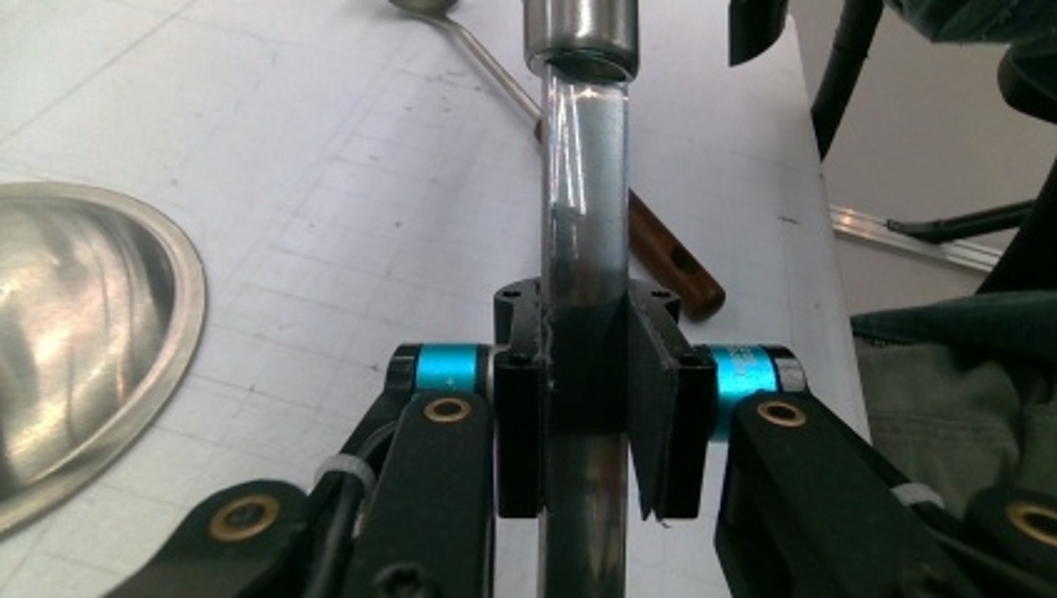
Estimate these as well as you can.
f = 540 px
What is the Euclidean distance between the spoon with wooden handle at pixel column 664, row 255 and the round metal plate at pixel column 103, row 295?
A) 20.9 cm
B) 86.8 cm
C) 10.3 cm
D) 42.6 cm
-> A
